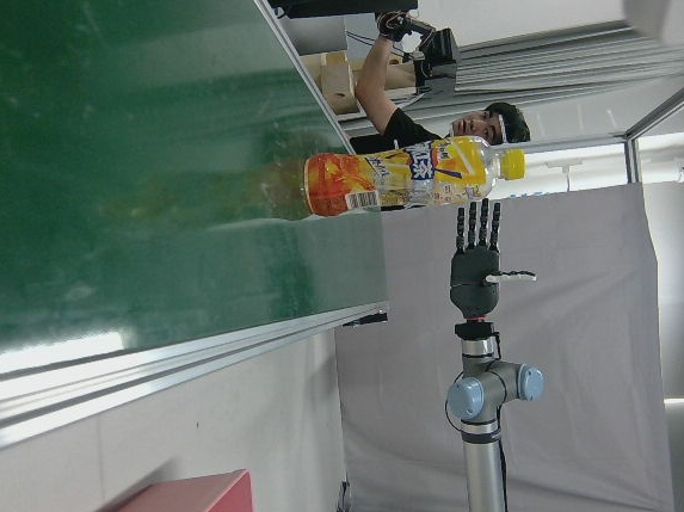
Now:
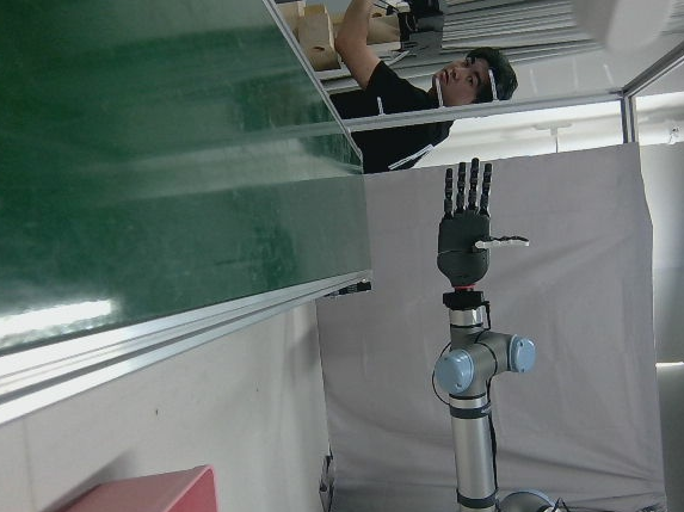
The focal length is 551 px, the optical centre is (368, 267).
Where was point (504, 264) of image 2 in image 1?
[514, 297]
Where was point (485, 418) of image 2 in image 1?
[495, 443]
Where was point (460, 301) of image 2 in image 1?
[471, 331]
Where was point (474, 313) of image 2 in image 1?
[485, 343]
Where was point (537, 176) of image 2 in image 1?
[546, 213]
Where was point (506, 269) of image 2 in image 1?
[516, 302]
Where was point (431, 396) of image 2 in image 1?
[444, 424]
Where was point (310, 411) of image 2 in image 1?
[328, 436]
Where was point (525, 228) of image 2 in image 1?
[535, 263]
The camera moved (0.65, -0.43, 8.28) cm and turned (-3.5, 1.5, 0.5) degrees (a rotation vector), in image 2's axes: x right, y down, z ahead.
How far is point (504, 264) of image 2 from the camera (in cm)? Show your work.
Same point in image 1: (514, 297)
Lens distortion: small
Without the rotation = (514, 297) rotated by (3.5, -1.5, -0.5) degrees = (499, 262)
Parallax in x = 499 - 504 = -5 px, too small to triangulate
Depth ≈ 155.8 cm
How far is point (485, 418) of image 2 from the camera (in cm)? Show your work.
Same point in image 1: (495, 443)
Lens distortion: small
Without the rotation = (495, 443) rotated by (3.5, -1.5, -0.5) degrees = (479, 405)
Parallax in y = 405 - 418 = -13 px
Pixels from centre = 405 - 267 = 138 px
Depth = (focal length * move down - pixels from centre * move ahead) / parallax = (551 * (-0.43) - 138 * 8.28) / (-13) = (-236.93 - 1142.64) / (-13) = -1379.57 / (-13) = 106.1 cm
